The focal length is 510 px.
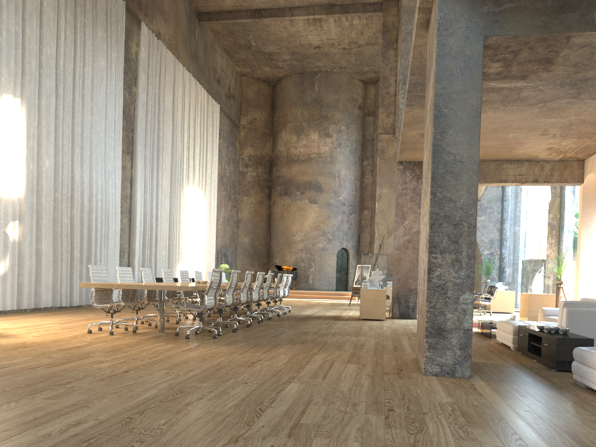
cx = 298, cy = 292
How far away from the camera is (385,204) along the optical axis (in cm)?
1943

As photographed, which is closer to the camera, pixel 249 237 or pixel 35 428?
pixel 35 428

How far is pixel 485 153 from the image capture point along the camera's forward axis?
37.6ft

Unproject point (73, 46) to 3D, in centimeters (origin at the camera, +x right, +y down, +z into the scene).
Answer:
(-539, -592, 1229)

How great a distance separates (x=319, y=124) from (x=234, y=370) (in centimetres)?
2333

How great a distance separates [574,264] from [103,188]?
23787 millimetres

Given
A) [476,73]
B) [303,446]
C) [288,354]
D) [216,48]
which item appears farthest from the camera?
[216,48]

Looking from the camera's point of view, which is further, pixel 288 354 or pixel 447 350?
pixel 288 354

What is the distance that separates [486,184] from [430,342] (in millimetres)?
8621

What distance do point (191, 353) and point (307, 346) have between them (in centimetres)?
163

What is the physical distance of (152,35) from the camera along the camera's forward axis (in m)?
16.4

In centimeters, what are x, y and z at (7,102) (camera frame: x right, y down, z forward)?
(-584, -383, 1029)

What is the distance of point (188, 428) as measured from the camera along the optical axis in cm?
304

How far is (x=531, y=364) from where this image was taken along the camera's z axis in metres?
5.94

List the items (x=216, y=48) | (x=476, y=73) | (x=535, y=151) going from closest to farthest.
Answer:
(x=476, y=73), (x=535, y=151), (x=216, y=48)

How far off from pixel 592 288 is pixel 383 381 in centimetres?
953

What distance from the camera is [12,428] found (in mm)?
2938

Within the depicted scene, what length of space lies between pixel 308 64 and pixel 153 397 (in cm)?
2479

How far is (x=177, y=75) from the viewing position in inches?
726

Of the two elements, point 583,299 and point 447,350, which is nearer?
point 447,350

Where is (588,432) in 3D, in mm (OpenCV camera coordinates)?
(1815, 874, 3193)

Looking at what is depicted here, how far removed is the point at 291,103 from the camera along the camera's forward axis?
2673 centimetres

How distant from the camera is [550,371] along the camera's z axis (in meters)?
5.45
